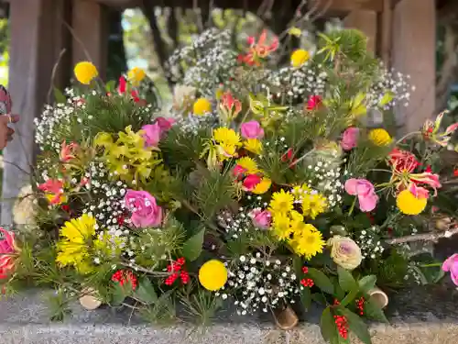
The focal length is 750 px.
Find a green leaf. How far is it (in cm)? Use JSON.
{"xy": [193, 246], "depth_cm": 124.3}
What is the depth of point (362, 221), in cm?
136.7
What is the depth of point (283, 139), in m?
1.332
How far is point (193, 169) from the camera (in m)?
1.356
